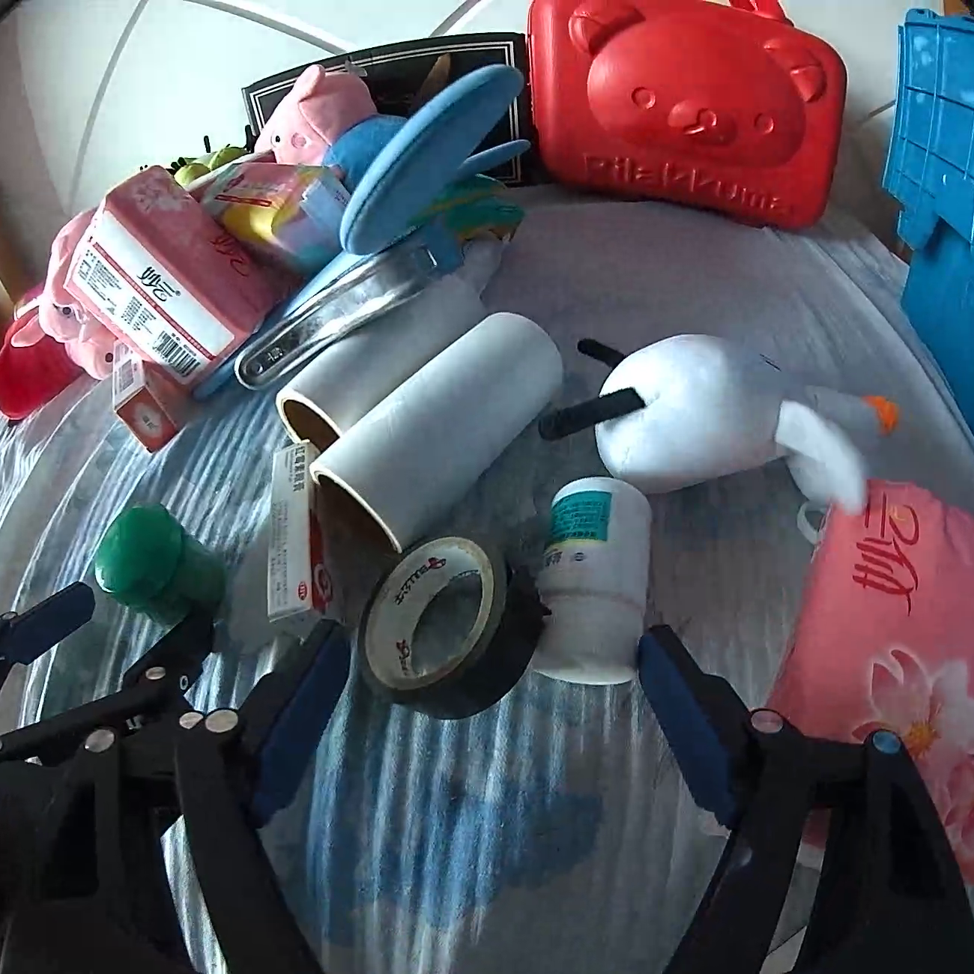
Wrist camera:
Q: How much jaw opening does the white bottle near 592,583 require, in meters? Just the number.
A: 0.032
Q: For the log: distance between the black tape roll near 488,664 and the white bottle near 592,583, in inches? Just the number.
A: 1.4
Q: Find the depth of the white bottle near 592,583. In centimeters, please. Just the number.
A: 12.2
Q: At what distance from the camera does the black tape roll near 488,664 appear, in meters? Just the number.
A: 0.109
